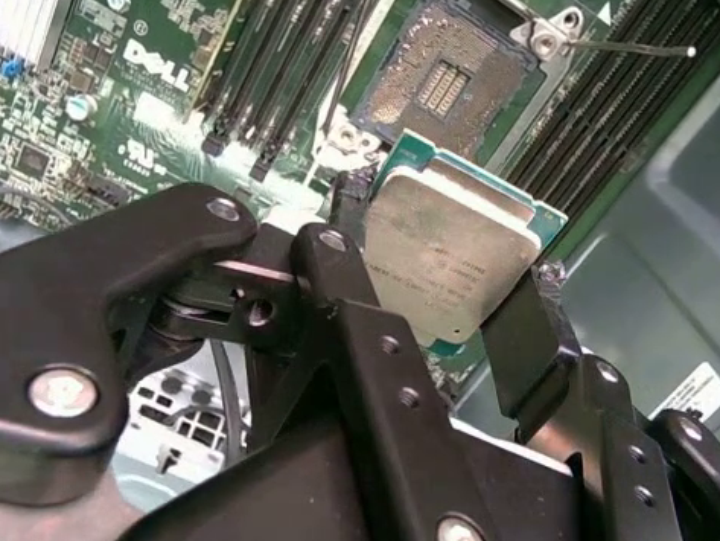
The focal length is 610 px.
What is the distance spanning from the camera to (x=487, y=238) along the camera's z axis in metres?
0.141

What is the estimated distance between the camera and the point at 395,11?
0.739ft

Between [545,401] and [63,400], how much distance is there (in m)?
0.089

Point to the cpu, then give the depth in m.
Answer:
(445, 261), 0.144 m

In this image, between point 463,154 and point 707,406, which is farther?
point 463,154

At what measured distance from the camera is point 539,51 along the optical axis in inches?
8.89

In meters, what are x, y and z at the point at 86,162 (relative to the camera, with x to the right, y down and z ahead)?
(-0.114, -0.045, 0.259)

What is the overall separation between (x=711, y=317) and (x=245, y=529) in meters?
0.169

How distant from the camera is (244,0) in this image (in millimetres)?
225

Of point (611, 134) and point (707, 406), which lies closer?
point (707, 406)

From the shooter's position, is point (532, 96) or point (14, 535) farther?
point (532, 96)

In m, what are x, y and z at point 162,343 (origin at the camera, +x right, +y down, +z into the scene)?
(-0.036, 0.013, 0.111)

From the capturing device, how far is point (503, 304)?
0.496ft

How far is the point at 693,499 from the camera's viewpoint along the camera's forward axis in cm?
10.3

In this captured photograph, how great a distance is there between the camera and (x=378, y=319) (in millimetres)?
94

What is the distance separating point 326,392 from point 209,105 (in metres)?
0.174

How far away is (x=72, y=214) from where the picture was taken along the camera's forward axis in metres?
0.271

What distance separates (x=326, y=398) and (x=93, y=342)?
0.036 meters
